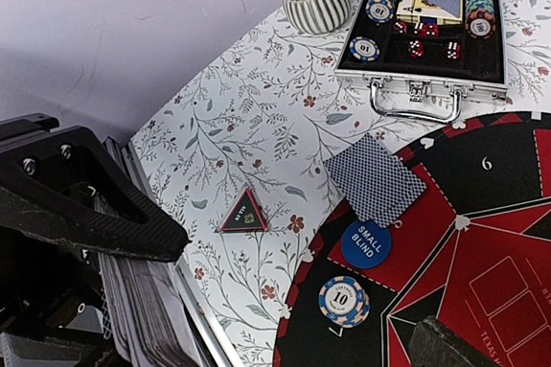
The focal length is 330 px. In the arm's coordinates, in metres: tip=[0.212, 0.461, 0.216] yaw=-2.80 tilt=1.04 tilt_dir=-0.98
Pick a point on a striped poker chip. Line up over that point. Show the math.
Striped poker chip: at (343, 300)
Where the gripper would land: (373, 343)
Offset right in the image: about -0.019 m
Offset up in the image: about 0.041 m
Image right, in the arm's axes = (cos(yaw), sin(yaw)) = (cos(-2.80), sin(-2.80)) = (-0.942, -0.335)
Image up, in the arm's axes = (-sin(yaw), cos(yaw)) = (0.335, -0.942)
Move = offset right * image right + offset up * image up = -0.019 * (-0.942, -0.335) + 0.041 * (0.335, -0.942) = (0.032, -0.032) m
New position = tip + move = (0.212, 0.461) + (0.032, -0.032) = (0.244, 0.429) m
Length of the move = sqrt(0.032^2 + (-0.032)^2) = 0.045 m
Lined up before the move (within 0.02 m)? 0.045 >= 0.02, so no
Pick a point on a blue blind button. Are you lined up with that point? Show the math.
Blue blind button: at (365, 243)
Where the gripper would land: (373, 343)
Offset right in the image: about 0.003 m
Offset up in the image: about 0.093 m
Image right, in the arm's axes = (cos(yaw), sin(yaw)) = (cos(-2.80), sin(-2.80)) = (-0.942, -0.335)
Image up, in the arm's axes = (-sin(yaw), cos(yaw)) = (0.335, -0.942)
Move = offset right * image right + offset up * image up = 0.003 * (-0.942, -0.335) + 0.093 * (0.335, -0.942) = (0.028, -0.089) m
New position = tip + move = (0.212, 0.461) + (0.028, -0.089) = (0.240, 0.372) m
Length of the move = sqrt(0.028^2 + (-0.089)^2) = 0.093 m
Lined up (within 0.02 m)? 0.093 >= 0.02, so no
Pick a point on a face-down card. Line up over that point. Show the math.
Face-down card: at (374, 177)
Where the gripper would land: (373, 343)
Offset right in the image: about 0.022 m
Offset up in the image: about 0.160 m
Image right, in the arm's axes = (cos(yaw), sin(yaw)) = (cos(-2.80), sin(-2.80)) = (-0.942, -0.335)
Image up, in the arm's axes = (-sin(yaw), cos(yaw)) = (0.335, -0.942)
Move = offset right * image right + offset up * image up = 0.022 * (-0.942, -0.335) + 0.160 * (0.335, -0.942) = (0.033, -0.158) m
New position = tip + move = (0.212, 0.461) + (0.033, -0.158) = (0.245, 0.303) m
Length of the move = sqrt(0.033^2 + (-0.158)^2) = 0.161 m
Lined up before the move (within 0.02 m)? 0.161 >= 0.02, so no
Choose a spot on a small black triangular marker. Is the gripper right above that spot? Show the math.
Small black triangular marker: at (244, 213)
Where the gripper would land: (373, 343)
Offset right in the image: about -0.125 m
Offset up in the image: about 0.152 m
Image right, in the arm's axes = (cos(yaw), sin(yaw)) = (cos(-2.80), sin(-2.80)) = (-0.942, -0.335)
Image up, in the arm's axes = (-sin(yaw), cos(yaw)) = (0.335, -0.942)
Move = offset right * image right + offset up * image up = -0.125 * (-0.942, -0.335) + 0.152 * (0.335, -0.942) = (0.169, -0.101) m
New position = tip + move = (0.212, 0.461) + (0.169, -0.101) = (0.381, 0.360) m
Length of the move = sqrt(0.169^2 + (-0.101)^2) = 0.197 m
Lined up (within 0.02 m)? 0.197 >= 0.02, so no
